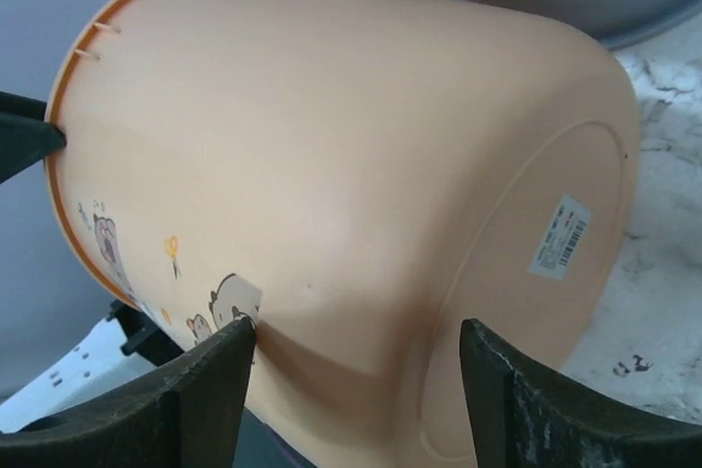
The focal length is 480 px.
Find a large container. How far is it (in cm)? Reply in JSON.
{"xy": [360, 171], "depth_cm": 12.9}
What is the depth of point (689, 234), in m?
0.246
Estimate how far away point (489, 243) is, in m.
0.140
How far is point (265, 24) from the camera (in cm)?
17.3
